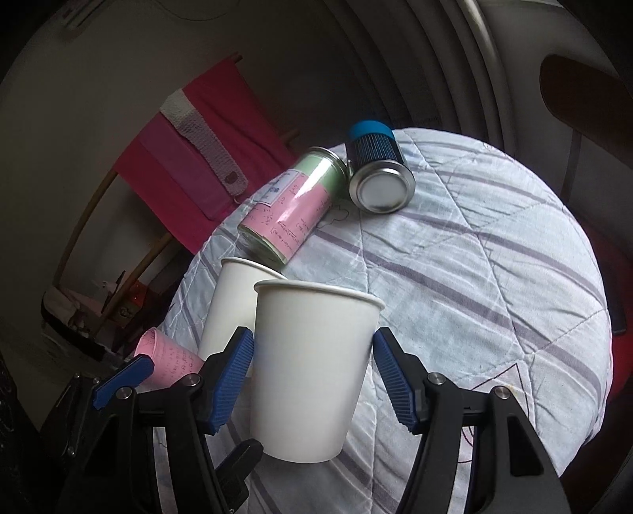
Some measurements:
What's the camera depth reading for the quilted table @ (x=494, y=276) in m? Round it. It's about 0.14 m away.
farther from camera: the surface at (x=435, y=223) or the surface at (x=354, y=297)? The surface at (x=435, y=223) is further away.
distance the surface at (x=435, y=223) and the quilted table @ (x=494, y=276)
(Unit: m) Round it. Best guess: 0.07 m.
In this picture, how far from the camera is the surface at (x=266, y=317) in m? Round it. I'd estimate 0.11 m.
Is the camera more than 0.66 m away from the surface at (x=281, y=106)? yes
